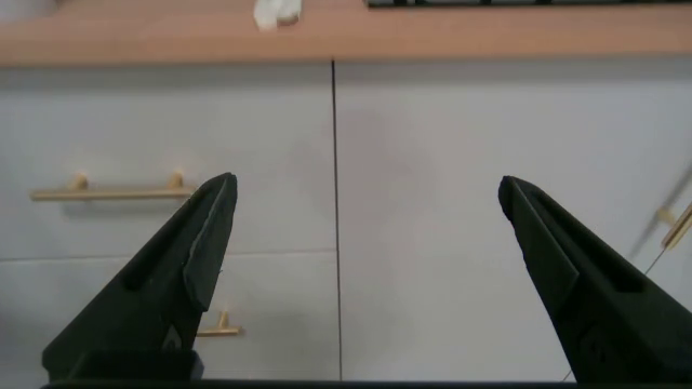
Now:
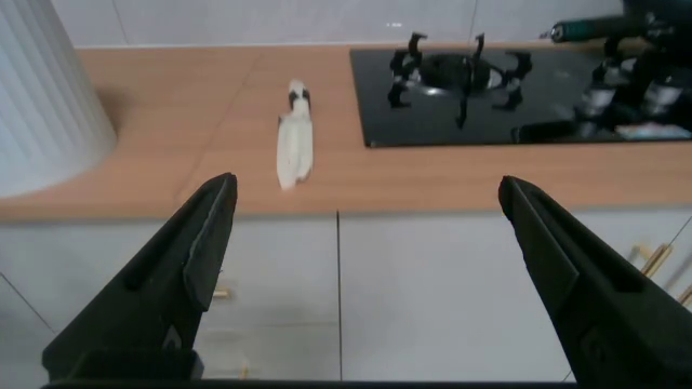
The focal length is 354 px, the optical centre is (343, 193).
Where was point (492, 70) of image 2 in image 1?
out of view
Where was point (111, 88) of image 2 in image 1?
out of view
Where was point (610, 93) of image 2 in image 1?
out of view
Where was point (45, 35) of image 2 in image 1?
out of view
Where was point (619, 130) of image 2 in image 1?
out of view
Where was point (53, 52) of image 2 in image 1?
out of view
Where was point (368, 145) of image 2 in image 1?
[369, 8]
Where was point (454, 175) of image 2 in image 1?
[487, 37]
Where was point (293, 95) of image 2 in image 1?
out of view
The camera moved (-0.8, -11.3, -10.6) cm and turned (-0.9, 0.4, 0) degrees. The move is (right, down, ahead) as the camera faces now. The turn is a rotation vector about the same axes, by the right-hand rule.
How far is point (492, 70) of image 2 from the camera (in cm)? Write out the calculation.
Same point in image 1: out of view, so can't triangulate
Depth ~ 56.4 cm
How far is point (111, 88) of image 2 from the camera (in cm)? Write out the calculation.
Same point in image 1: out of view, so can't triangulate
Depth ~ 52.2 cm
